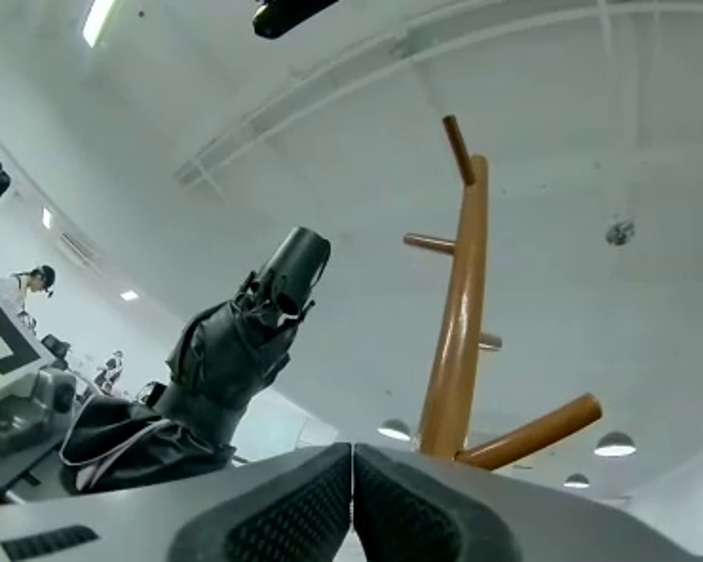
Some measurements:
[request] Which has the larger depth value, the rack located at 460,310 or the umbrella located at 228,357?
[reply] The rack
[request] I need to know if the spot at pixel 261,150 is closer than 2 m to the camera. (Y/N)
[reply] N
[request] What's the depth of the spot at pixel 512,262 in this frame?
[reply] 2.76 m
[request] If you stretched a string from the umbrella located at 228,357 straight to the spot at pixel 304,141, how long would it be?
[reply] 2.81 m
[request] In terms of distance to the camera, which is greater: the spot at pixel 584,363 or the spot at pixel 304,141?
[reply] The spot at pixel 584,363
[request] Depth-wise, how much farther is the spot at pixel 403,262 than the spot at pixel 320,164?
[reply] 0.61 m
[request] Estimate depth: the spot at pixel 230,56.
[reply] 1.97 m
